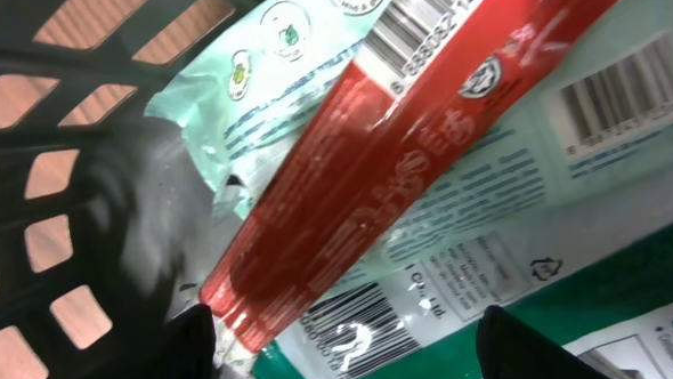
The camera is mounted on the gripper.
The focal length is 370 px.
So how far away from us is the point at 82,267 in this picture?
12.7 cm.
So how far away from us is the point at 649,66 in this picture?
6.8 cm.
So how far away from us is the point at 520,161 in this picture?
7.7 cm.
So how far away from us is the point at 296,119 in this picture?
8.6 cm.
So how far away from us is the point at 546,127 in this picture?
7.3 cm.
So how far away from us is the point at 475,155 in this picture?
7.7 cm.
